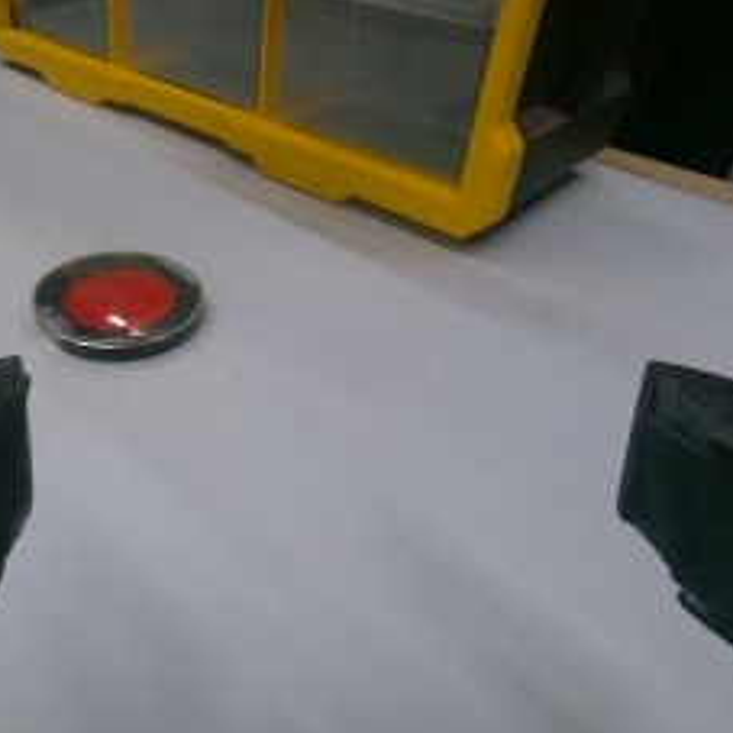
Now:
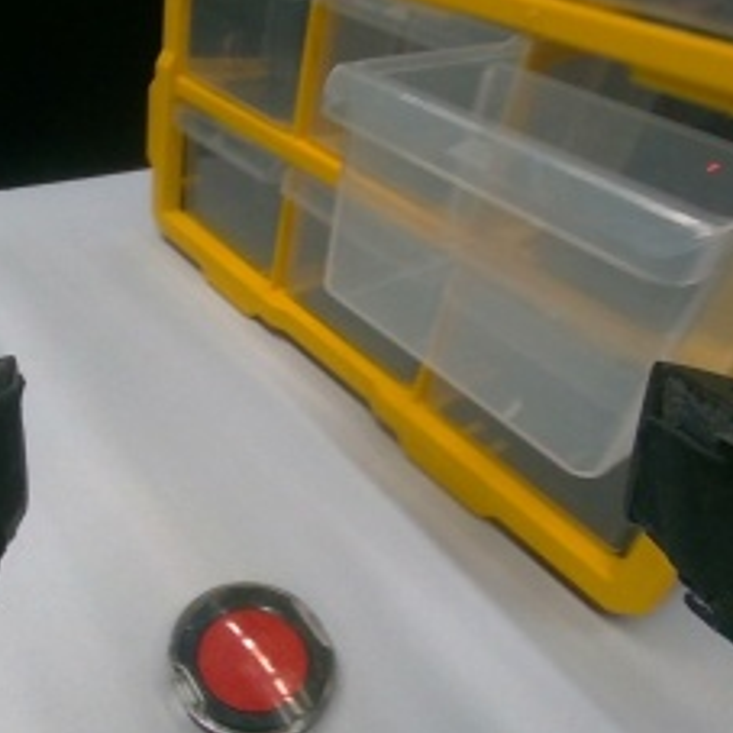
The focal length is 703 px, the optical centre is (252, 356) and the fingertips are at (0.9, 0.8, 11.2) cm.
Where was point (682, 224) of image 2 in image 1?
out of view
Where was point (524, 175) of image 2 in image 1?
out of view
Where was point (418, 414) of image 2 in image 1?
[268, 127]
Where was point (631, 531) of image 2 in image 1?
[462, 158]
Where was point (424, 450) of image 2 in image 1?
[278, 156]
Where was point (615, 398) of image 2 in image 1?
out of view
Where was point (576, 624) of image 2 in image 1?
[435, 259]
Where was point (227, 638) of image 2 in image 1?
[93, 287]
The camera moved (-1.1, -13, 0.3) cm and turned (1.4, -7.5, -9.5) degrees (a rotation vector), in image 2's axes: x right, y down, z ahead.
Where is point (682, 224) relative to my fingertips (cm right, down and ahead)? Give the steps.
Same point in image 1: out of view, so can't triangulate
Depth by eye ≈ 14.2 cm
Right of the camera = (x - centre x) * depth / focal length = (682 - 252) * 14.2 / 703 = 8.7 cm
Down from the camera = (y - centre y) * depth / focal length = (224 - 356) * 14.2 / 703 = -2.7 cm
From the fingertips = (right, down, depth) - fingertips = (8.7, -2.7, 14.2) - (0.9, 0.8, 11.2) = (7.8, -3.5, 3.0) cm
If I closed now, would that point be between the fingertips? no
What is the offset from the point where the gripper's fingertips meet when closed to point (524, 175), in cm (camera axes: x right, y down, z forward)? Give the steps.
Same point in image 1: out of view, so can't triangulate
Depth by eye ≈ 16.7 cm
Right of the camera = (x - centre x) * depth / focal length = (524 - 252) * 16.7 / 703 = 6.5 cm
Down from the camera = (y - centre y) * depth / focal length = (175 - 356) * 16.7 / 703 = -4.3 cm
From the fingertips = (right, down, depth) - fingertips = (6.5, -4.3, 16.7) - (0.9, 0.8, 11.2) = (5.6, -5.1, 5.5) cm
If I closed now, would that point be between the fingertips? no
